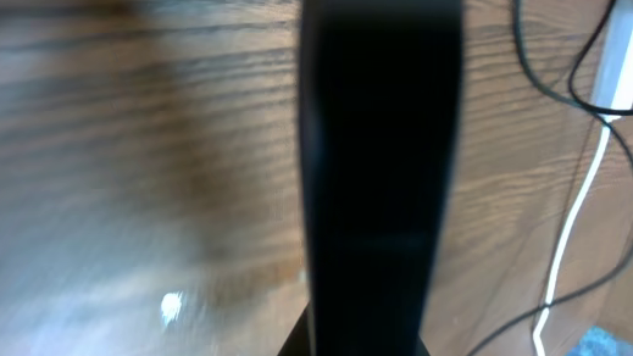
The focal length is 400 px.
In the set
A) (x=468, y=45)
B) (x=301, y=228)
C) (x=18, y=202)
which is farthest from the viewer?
(x=468, y=45)

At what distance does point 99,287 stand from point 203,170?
5.7 cm

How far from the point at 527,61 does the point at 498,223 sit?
5.60 inches

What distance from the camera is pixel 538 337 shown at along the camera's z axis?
1.763 ft

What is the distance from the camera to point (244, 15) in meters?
0.15

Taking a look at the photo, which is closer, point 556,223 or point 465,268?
point 465,268

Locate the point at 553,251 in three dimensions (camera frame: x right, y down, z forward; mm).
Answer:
(295, 92, 473)

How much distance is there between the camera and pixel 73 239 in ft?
0.46

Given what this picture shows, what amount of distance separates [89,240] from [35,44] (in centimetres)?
6.6

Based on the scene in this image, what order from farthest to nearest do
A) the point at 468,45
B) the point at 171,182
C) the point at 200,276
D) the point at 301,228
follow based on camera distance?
the point at 468,45 > the point at 301,228 > the point at 200,276 > the point at 171,182

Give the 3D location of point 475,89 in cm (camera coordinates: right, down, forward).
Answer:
(10.6, -5.9, 25.8)

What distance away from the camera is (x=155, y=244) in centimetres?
15.9

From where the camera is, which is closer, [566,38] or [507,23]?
[507,23]

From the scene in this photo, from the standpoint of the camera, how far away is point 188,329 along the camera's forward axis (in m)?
0.18

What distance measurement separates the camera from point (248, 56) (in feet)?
0.51

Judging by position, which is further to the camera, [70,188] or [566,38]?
[566,38]

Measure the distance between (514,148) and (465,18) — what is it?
136mm

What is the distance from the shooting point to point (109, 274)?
152mm

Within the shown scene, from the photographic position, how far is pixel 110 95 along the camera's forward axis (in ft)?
0.44

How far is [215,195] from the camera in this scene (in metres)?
0.17

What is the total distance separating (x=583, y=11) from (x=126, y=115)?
0.37m

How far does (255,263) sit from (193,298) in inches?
1.22

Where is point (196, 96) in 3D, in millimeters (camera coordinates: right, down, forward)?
(-44, -30, 150)
